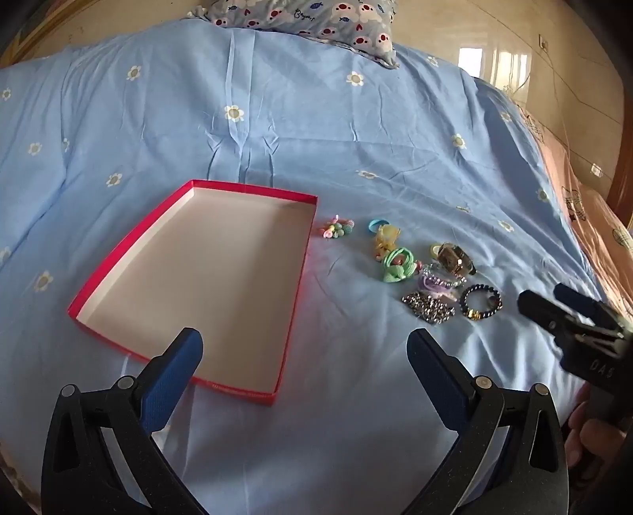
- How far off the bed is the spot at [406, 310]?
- Its height is 0.0 in.
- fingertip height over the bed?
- The tips are 2.7 in up.
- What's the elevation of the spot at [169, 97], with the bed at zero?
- Its height is 8.1 in.
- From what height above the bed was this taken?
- The camera is at 7.0 in.
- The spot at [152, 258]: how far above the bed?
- Its height is 0.7 in.
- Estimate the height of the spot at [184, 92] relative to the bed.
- Its height is 8.3 in.
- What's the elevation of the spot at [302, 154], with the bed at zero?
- It's 1.7 in up.
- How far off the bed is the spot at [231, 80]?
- It's 8.8 in up.
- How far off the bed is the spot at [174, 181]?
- Its height is 0.8 in.
